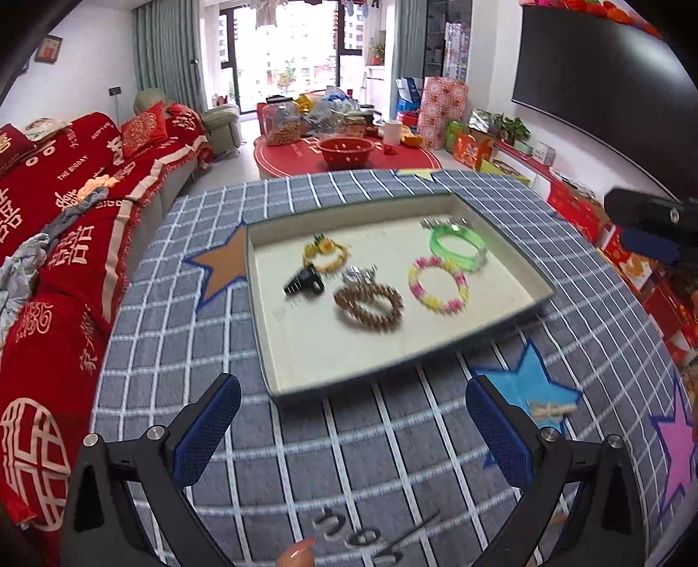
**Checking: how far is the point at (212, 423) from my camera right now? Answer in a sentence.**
The distance from the camera to the point at (212, 423) is 8cm.

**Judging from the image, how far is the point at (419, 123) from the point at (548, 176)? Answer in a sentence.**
From the point at (419, 123) to the point at (548, 176) it is 134cm.

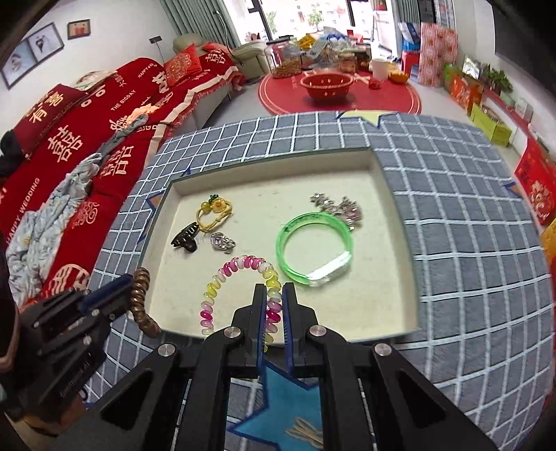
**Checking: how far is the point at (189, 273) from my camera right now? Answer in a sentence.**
The distance from the camera to the point at (189, 273) is 23cm.

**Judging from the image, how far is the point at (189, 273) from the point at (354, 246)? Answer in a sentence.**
From the point at (189, 273) to the point at (354, 246) it is 18cm.

